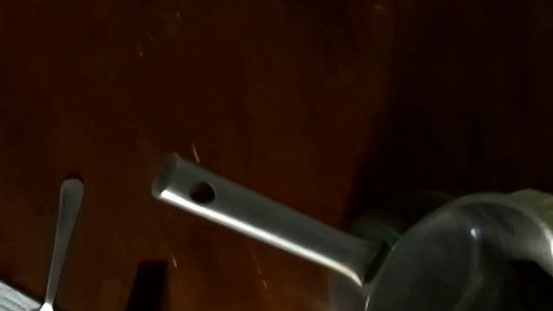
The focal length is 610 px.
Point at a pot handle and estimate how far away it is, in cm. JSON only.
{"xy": [189, 187], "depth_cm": 29.1}
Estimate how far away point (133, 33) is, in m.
0.376
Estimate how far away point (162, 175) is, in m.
0.298
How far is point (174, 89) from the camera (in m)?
0.390
